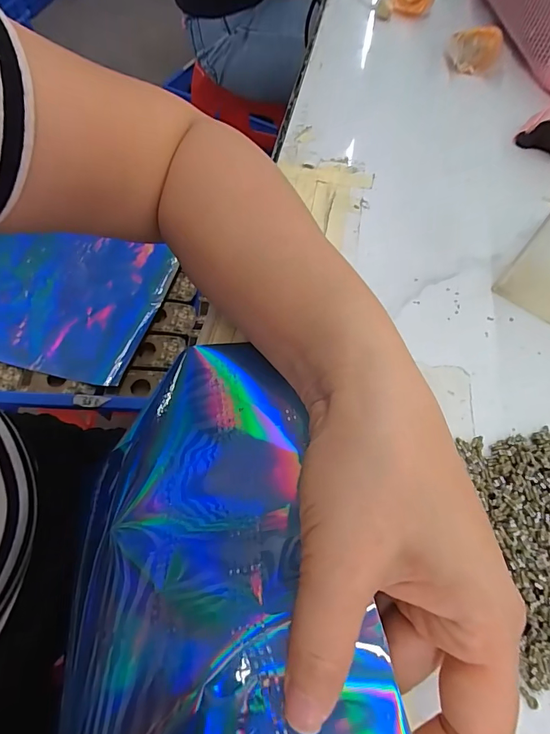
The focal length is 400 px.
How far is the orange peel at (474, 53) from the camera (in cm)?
36.2
